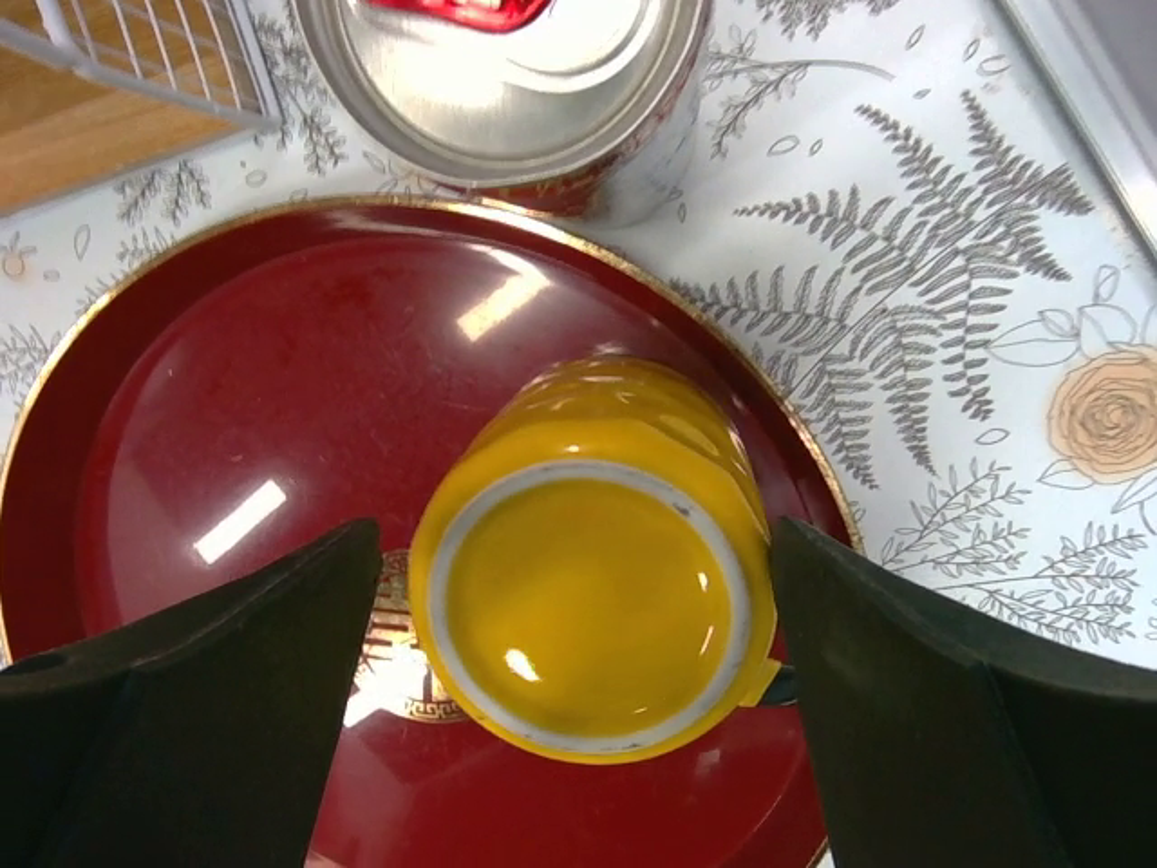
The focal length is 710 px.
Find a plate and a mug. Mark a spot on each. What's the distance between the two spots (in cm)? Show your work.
Plate: pixel (279, 384), depth ≈ 24.0 cm
Mug: pixel (592, 604), depth ≈ 14.9 cm
Difference in the image plane ≈ 11.7 cm
Depth difference = 24.0 − 14.9 = 9.1 cm
Distance = √(difference in the image plane² + depth difference²) = √(11.7² + 9.1²) = 14.8 cm
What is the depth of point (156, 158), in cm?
21.8
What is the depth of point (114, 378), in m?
0.240
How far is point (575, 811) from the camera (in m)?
0.268
